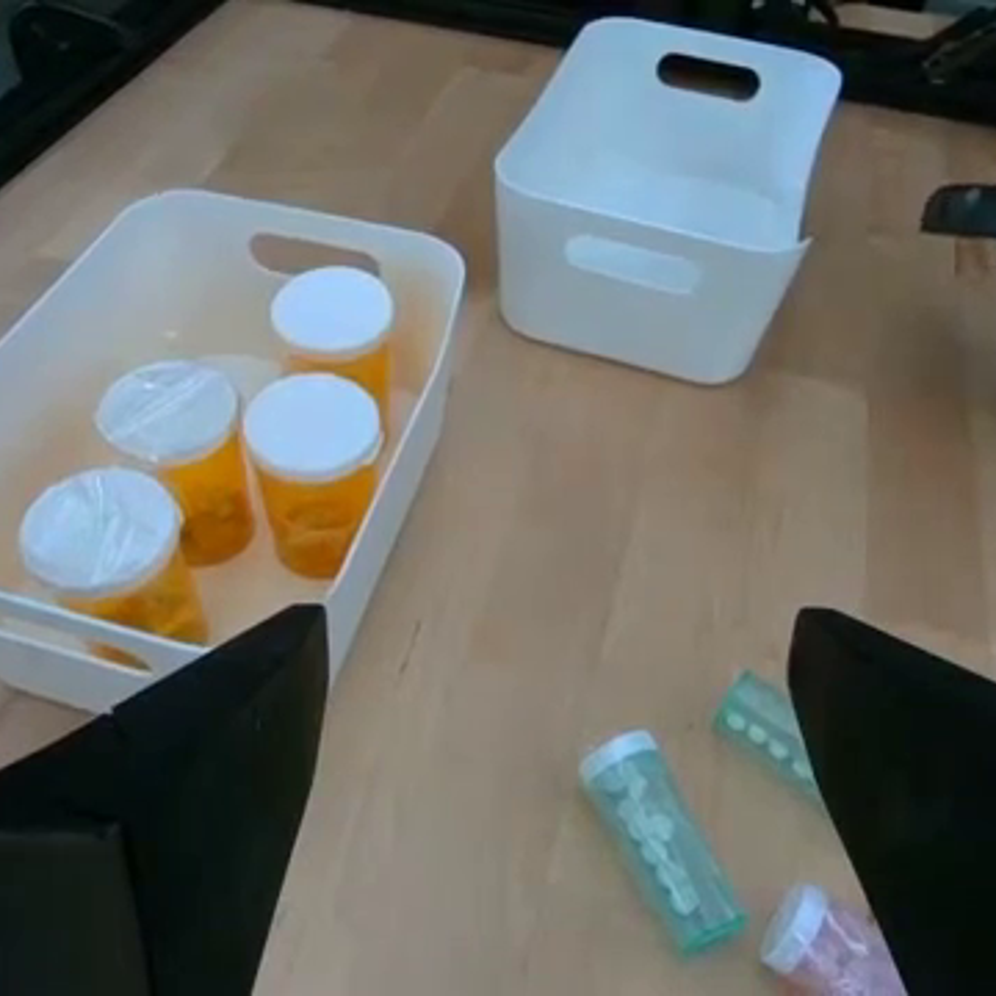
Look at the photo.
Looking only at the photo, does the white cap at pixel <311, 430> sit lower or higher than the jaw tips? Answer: higher
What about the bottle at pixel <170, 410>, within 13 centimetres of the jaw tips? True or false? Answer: false
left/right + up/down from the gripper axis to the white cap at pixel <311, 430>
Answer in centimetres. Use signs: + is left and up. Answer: [6.5, -2.1]
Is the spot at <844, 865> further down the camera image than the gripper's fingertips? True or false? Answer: true
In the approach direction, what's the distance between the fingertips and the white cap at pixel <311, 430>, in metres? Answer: 0.188
